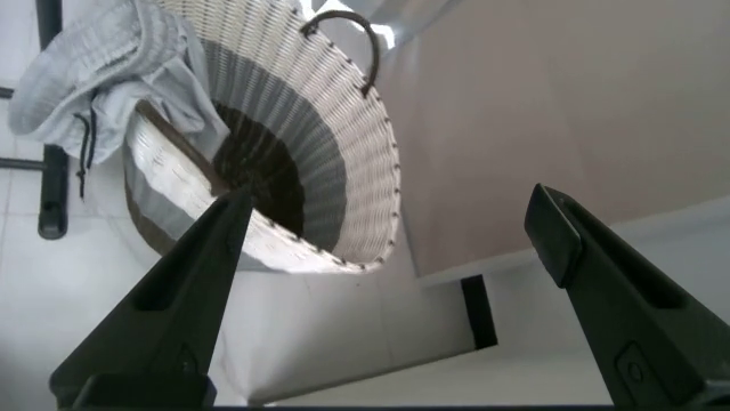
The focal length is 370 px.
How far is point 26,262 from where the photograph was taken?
2.109 ft

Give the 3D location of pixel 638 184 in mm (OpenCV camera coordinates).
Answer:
(601, -42, 786)

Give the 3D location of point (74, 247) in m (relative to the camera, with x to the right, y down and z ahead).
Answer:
(-0.539, 0.082, 0.689)

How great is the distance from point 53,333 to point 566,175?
1114mm

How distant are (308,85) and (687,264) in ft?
2.818

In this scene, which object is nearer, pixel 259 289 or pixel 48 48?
pixel 48 48

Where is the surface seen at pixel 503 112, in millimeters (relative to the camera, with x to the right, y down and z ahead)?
(398, -255, 1024)

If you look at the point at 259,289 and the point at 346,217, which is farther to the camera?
the point at 259,289

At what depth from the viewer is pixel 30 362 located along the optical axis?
61.2 cm

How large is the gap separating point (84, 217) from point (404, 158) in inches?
35.43

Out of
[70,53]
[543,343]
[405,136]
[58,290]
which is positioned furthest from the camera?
[405,136]

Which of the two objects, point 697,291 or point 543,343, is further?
point 543,343

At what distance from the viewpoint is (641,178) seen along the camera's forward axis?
0.782 meters

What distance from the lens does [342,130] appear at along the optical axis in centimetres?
70.3

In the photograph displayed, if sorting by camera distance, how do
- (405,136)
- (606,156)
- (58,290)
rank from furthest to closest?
(405,136)
(606,156)
(58,290)

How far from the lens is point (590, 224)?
0.536 ft

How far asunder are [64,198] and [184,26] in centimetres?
50.5

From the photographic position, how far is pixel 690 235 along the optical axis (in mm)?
757

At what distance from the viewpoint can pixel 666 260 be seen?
2.559 ft

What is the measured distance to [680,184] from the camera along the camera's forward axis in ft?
2.407

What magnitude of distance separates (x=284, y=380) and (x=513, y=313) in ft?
2.313

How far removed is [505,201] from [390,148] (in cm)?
53.1

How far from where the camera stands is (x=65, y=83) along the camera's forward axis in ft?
1.354
